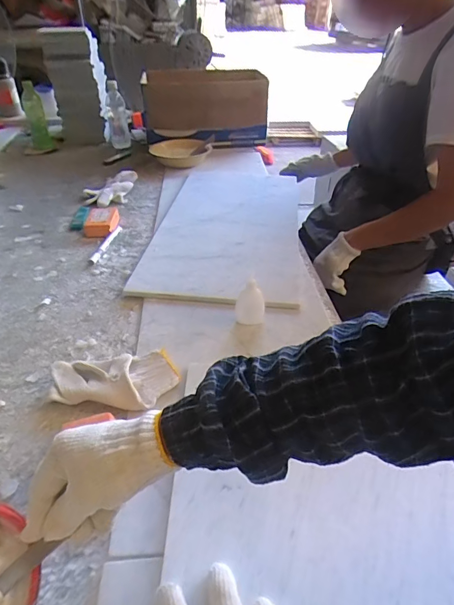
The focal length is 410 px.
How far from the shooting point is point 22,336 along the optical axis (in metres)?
0.63

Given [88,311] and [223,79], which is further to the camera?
[223,79]

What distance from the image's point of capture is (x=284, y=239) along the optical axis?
2.760ft

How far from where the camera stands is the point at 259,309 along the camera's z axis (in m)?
0.63

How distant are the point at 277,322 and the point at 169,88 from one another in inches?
34.85

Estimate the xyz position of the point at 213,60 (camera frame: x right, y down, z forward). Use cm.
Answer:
(-5.6, -96.3, 162.4)

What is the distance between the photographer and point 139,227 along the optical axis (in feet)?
3.02

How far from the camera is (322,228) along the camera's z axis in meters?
1.07

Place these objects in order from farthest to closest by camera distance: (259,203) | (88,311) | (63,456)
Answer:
(259,203), (88,311), (63,456)

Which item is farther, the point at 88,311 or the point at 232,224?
the point at 232,224

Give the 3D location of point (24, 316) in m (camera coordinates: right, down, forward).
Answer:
(-0.334, 0.023, 0.672)

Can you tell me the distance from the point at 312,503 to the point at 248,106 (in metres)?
1.09

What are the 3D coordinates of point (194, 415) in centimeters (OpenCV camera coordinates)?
(-2.4, 8.4, 30.4)

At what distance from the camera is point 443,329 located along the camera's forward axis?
254 mm

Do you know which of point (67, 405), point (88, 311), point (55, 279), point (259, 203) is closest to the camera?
point (67, 405)

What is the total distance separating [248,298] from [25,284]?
41.7 cm

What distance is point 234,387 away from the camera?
306mm

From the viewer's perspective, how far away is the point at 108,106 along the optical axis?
130.1cm

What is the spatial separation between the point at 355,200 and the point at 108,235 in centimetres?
55.9

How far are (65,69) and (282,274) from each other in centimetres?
98.9

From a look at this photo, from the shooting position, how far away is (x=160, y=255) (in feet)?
2.59

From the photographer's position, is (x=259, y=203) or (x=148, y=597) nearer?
(x=148, y=597)

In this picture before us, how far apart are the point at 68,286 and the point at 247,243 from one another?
1.148 feet
